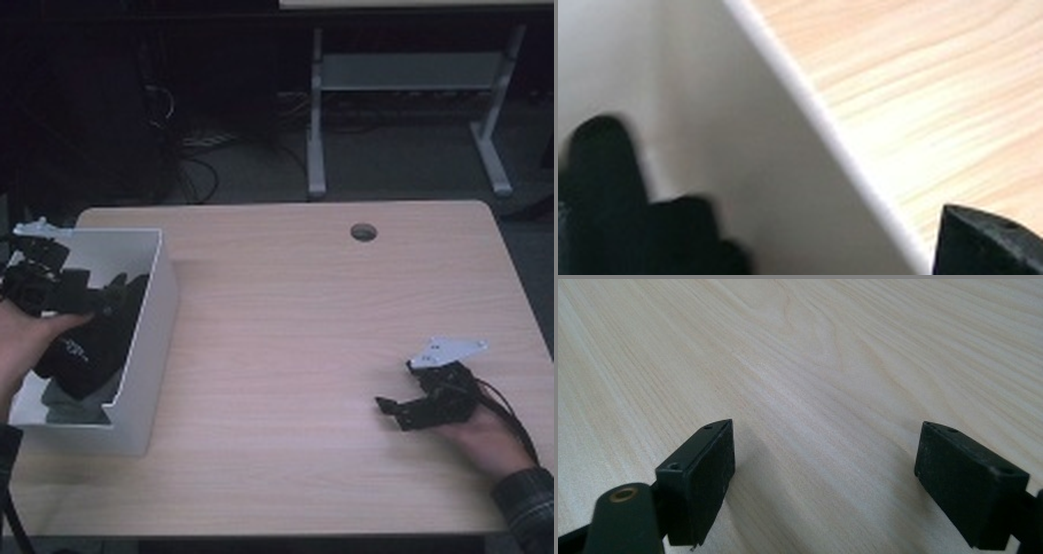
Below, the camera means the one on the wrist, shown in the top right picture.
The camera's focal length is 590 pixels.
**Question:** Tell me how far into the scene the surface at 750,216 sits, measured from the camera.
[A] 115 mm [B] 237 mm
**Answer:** [B] 237 mm

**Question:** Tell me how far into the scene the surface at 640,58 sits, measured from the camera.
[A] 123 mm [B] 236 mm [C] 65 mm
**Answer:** [B] 236 mm

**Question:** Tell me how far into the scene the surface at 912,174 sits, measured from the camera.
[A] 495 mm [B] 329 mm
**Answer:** [B] 329 mm

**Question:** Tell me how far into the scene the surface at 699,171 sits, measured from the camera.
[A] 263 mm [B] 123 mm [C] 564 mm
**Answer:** [A] 263 mm

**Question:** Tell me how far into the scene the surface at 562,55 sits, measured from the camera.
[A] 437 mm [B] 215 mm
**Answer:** [B] 215 mm

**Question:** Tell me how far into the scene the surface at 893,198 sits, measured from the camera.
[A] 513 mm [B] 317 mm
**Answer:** [B] 317 mm

